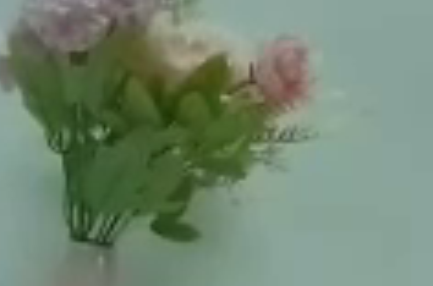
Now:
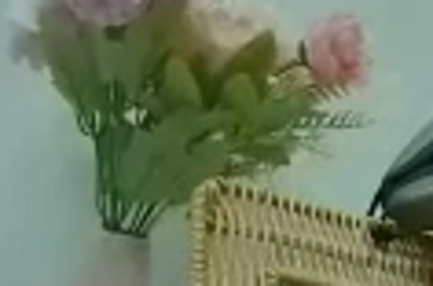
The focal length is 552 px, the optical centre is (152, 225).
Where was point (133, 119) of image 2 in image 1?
[98, 136]
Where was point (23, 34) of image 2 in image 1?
out of view
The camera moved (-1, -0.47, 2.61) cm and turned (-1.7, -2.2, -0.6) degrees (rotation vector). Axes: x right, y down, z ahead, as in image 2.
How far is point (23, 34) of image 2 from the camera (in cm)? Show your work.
Match in image 1: out of view, so can't triangulate
Depth ≈ 33.1 cm
